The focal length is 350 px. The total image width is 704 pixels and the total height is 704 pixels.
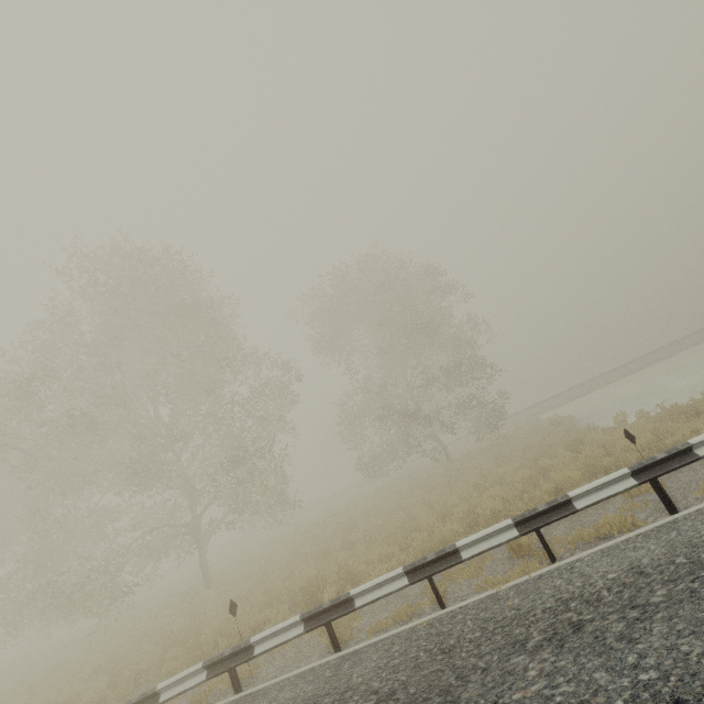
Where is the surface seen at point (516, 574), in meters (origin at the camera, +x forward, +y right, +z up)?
(5.80, 2.71, -3.67)

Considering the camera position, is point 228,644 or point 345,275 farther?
point 345,275

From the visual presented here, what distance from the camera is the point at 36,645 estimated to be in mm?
26531

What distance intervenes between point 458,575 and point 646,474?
12.5ft

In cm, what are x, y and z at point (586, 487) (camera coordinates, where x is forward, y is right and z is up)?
(568, 379, -219)

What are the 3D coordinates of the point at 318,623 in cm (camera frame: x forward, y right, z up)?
(605, -58, -466)

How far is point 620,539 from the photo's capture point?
211 inches

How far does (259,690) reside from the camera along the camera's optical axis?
19.0 ft

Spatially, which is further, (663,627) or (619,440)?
(619,440)

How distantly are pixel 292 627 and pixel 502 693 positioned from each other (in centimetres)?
404

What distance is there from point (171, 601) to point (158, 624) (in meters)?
4.48

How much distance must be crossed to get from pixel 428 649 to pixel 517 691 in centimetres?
166

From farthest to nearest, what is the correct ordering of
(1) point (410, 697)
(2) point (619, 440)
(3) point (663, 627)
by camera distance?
(2) point (619, 440) > (1) point (410, 697) > (3) point (663, 627)

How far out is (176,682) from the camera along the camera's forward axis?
633 cm

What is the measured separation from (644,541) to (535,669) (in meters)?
2.77

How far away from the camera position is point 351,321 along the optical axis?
83.1 feet

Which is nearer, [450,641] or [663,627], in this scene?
[663,627]

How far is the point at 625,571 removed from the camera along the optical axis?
4.47 metres

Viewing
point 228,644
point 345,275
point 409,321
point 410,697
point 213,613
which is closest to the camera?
point 410,697

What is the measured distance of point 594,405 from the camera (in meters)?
24.5

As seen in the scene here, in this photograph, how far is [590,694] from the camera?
117 inches
